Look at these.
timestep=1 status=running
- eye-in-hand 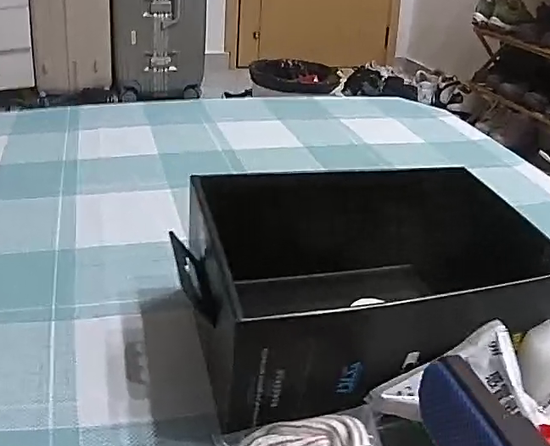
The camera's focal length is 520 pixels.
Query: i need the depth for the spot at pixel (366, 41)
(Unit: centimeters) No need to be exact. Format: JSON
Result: {"answer_cm": 263}
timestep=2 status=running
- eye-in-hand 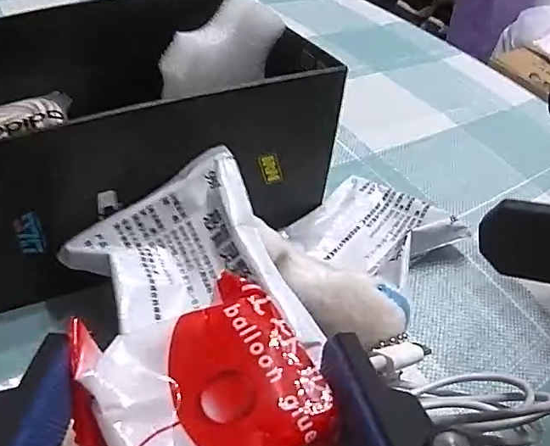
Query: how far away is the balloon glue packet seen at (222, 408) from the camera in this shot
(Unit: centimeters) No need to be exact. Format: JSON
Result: {"answer_cm": 10}
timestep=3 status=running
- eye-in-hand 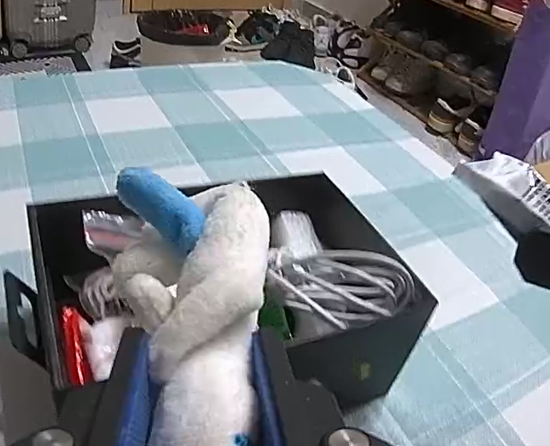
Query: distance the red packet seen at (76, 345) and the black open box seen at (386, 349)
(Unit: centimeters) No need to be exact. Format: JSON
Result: {"answer_cm": 15}
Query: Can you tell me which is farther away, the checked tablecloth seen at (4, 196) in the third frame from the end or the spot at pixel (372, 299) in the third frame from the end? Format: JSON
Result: {"answer": "checked tablecloth seen at (4, 196) in the third frame from the end"}
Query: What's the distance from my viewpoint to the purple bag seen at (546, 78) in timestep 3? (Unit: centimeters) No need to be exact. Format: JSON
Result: {"answer_cm": 127}
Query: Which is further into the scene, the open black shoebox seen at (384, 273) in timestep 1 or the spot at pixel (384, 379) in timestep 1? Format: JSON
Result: {"answer": "open black shoebox seen at (384, 273) in timestep 1"}
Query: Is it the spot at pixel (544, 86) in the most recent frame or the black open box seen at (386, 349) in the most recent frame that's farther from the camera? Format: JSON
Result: {"answer": "spot at pixel (544, 86) in the most recent frame"}
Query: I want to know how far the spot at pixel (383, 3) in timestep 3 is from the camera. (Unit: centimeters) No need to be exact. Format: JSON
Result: {"answer_cm": 214}
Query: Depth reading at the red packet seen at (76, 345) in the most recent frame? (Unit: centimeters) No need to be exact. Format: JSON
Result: {"answer_cm": 22}
